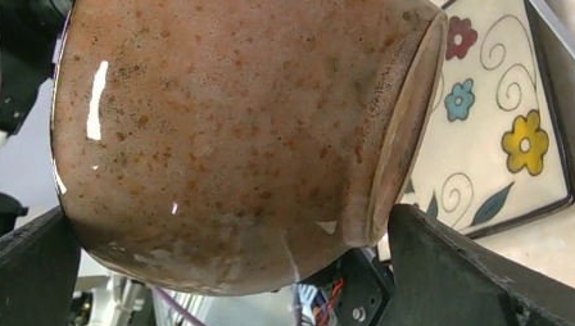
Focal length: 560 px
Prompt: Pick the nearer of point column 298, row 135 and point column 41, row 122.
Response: point column 298, row 135

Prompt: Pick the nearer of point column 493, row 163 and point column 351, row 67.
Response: point column 351, row 67

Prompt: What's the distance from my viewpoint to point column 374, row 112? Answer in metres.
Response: 0.120 m

